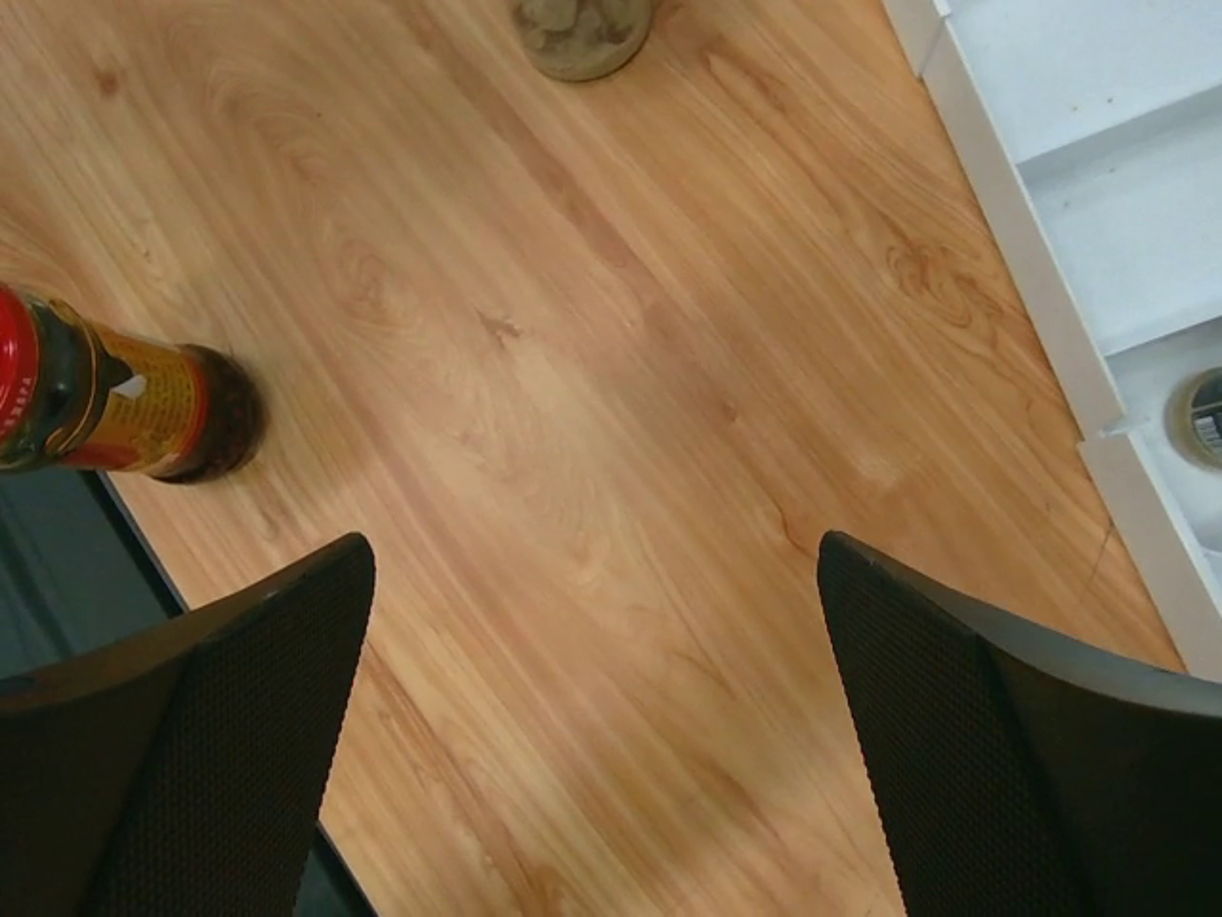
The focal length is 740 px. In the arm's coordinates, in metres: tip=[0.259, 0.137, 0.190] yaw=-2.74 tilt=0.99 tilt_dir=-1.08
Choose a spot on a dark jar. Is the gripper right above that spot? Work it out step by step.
Dark jar: pixel (100, 400)
Where the gripper would land: (657, 551)
Gap right in the picture ≈ -0.191 m
Gap up in the picture ≈ 0.054 m
Picture right, in the arm's axes = (cos(yaw), sin(yaw)) = (cos(-2.74), sin(-2.74)) = (-0.920, -0.391)
Picture up, in the arm's axes = (-sin(yaw), cos(yaw)) = (0.391, -0.920)
Move = gap right × picture right + gap up × picture up = -0.191 × (-0.920, -0.391) + 0.054 × (0.391, -0.920) = (0.197, 0.025) m
Goal = tip + move = (0.259, 0.137) + (0.197, 0.025) = (0.456, 0.162) m
Length of the move = √(0.197² + 0.025²) = 0.199 m
Lined up (within 0.02 m)? 0.199 ≥ 0.02, so no
